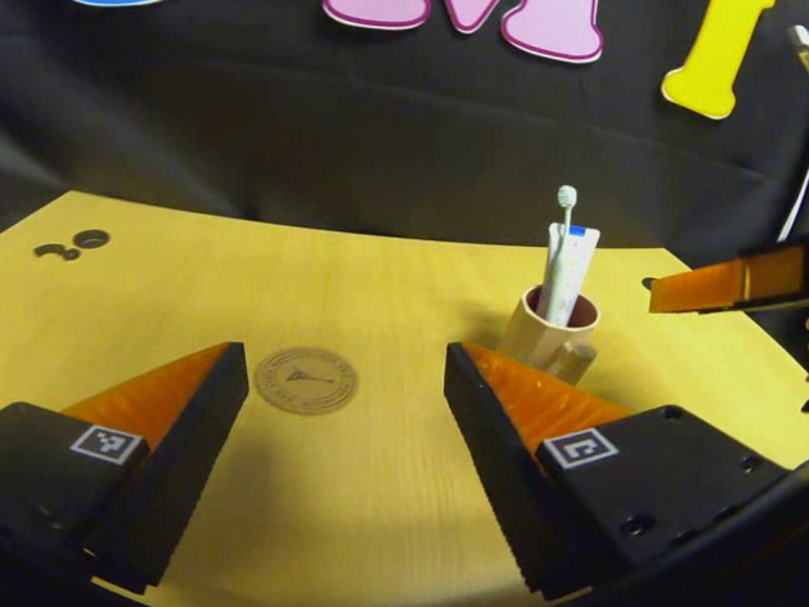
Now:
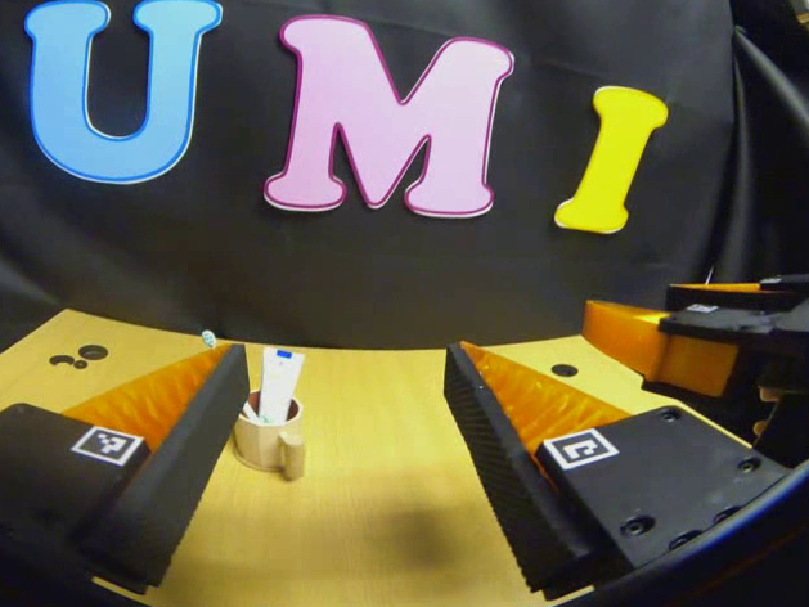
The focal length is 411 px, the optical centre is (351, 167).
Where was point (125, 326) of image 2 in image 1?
[136, 206]
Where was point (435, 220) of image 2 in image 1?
[535, 61]
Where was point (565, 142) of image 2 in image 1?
[674, 1]
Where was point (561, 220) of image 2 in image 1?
[669, 92]
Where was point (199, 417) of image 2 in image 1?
on the gripper
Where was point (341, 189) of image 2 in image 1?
[424, 5]
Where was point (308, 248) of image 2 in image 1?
[374, 91]
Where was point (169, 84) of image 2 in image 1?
out of view
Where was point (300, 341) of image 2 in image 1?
[349, 226]
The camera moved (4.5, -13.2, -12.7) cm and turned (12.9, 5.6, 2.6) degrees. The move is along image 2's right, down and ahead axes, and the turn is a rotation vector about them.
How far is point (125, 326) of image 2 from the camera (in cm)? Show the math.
Match in image 1: (136, 206)
Lens distortion: too large to triangulate
Estimated depth ≈ 62.9 cm
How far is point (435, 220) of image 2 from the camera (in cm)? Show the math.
Match in image 1: (535, 61)
Lens distortion: too large to triangulate
Estimated depth ≈ 62.4 cm
